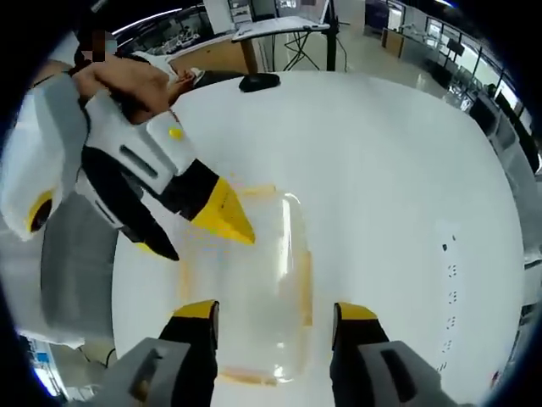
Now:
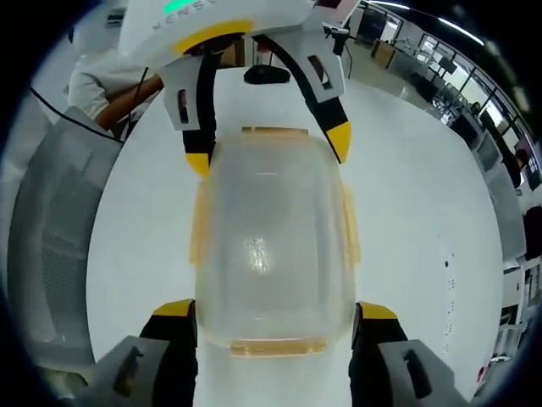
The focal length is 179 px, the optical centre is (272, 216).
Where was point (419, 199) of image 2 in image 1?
[410, 179]
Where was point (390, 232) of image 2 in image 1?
[371, 211]
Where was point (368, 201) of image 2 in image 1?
[347, 182]
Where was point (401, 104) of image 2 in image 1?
[399, 89]
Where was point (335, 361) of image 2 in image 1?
[308, 335]
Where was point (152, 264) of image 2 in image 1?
hidden
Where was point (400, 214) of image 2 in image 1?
[384, 193]
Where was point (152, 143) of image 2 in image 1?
hidden
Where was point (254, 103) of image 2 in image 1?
[248, 109]
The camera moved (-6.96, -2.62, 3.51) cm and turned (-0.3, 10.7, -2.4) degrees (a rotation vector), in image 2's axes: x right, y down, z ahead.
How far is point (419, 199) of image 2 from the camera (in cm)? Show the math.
Same point in image 1: (410, 179)
Lens distortion: too large to triangulate
Estimated depth ~ 23.3 cm
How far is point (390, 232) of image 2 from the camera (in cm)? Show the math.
Same point in image 1: (371, 211)
Lens distortion: too large to triangulate
Estimated depth ~ 20.8 cm
